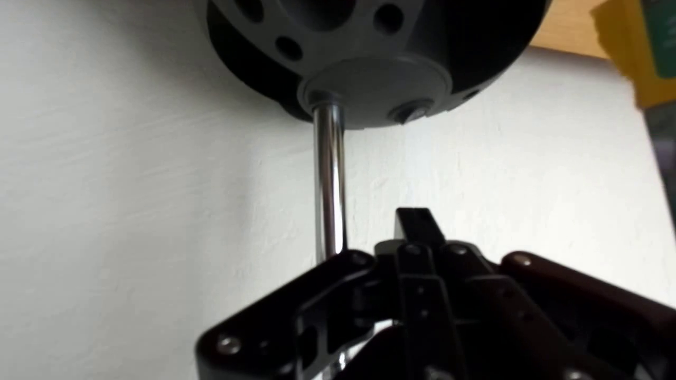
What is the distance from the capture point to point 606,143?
32.5 cm

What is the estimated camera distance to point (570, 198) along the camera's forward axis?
304mm

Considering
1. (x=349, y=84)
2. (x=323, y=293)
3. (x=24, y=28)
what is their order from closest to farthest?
(x=323, y=293) < (x=349, y=84) < (x=24, y=28)

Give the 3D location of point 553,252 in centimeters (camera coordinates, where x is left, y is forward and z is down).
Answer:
(-15.9, 28.9, 4.5)

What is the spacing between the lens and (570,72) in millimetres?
329

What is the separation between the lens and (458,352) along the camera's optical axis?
75 millimetres

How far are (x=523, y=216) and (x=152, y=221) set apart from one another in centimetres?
25.3

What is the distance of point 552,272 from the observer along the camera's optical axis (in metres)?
0.11

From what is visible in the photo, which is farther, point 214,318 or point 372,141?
point 372,141

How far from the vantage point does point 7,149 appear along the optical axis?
21.4 cm

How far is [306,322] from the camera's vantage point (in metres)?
0.10

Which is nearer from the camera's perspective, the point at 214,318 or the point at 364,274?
the point at 364,274

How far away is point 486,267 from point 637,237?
0.901ft

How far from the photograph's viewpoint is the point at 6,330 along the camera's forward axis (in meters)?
0.20

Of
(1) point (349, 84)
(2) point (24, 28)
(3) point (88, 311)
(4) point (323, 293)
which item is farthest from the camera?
(2) point (24, 28)

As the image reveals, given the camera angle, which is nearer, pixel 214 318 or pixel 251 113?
pixel 214 318

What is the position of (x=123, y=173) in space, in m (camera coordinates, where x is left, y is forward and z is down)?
(0.127, 0.227, -0.010)

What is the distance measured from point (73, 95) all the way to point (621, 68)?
268 mm

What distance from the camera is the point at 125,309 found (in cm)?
21.1

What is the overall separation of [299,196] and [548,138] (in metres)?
0.21

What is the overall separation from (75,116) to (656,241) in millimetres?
429

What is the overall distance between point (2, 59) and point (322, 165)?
0.21 metres

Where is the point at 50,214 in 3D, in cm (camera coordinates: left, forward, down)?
(15.9, 21.3, 1.2)
